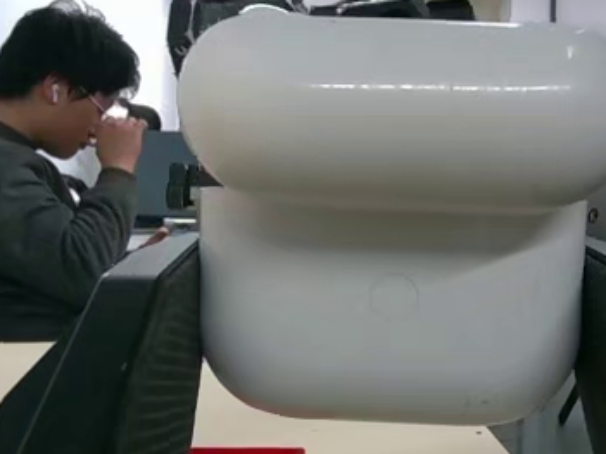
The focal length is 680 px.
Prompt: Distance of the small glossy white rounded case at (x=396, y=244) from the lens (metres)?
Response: Along the camera's viewing axis, the small glossy white rounded case at (x=396, y=244) is 0.085m out.

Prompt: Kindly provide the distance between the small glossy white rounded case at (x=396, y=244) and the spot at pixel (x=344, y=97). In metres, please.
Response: From the small glossy white rounded case at (x=396, y=244) to the spot at pixel (x=344, y=97) it is 0.021m.

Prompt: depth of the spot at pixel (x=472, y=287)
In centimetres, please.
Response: The spot at pixel (x=472, y=287) appears at a camera distance of 8.4cm.

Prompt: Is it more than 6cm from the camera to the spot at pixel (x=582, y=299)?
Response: yes

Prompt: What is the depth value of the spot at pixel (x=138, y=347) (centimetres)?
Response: The camera is separated from the spot at pixel (x=138, y=347) by 6.9cm.

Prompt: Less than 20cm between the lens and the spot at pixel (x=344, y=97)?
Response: yes

